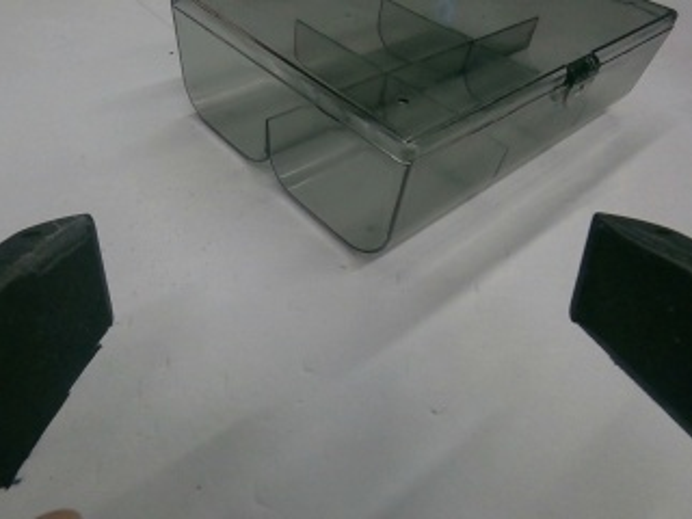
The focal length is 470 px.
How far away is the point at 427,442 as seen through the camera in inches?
4.83

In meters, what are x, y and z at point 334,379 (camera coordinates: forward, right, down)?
(0.131, -0.004, 0.033)

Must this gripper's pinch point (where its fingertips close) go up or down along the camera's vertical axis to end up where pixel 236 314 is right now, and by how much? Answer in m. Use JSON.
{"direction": "down", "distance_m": 0.021}

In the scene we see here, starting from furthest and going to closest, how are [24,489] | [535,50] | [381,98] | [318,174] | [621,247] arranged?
1. [535,50]
2. [381,98]
3. [318,174]
4. [24,489]
5. [621,247]

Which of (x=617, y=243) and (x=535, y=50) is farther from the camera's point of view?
(x=535, y=50)

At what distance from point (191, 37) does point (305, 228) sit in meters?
0.087

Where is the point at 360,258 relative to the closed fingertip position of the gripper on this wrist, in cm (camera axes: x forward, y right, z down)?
(5.4, 0.6, 0.4)

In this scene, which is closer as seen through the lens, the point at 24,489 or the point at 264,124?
the point at 24,489

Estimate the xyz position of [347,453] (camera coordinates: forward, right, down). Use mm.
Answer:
(118, 0, 49)

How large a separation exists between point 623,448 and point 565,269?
0.064 m

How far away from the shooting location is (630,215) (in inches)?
7.77

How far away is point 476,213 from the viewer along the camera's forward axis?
0.186 meters

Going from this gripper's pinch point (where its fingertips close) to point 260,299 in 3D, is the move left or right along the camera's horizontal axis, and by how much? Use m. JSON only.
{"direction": "left", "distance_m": 0.025}

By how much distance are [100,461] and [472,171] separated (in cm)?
14.4

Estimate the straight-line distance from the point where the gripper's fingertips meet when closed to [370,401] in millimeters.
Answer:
48

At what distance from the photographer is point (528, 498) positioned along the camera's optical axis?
0.384 ft

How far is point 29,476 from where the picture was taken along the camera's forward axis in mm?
103

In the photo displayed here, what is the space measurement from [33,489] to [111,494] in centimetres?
1.7

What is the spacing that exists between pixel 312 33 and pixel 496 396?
0.175 metres

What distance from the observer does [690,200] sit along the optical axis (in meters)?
0.209

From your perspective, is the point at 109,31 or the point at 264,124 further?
the point at 109,31

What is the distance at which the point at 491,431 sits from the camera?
12.7 cm

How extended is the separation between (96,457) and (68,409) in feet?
0.050

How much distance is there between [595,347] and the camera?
0.494 feet

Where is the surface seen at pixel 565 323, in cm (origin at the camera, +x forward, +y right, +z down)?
(15.6, 7.1, 2.1)

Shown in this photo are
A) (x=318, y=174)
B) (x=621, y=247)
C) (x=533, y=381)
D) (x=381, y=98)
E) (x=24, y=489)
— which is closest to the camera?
(x=621, y=247)

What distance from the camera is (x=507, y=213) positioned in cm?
18.8
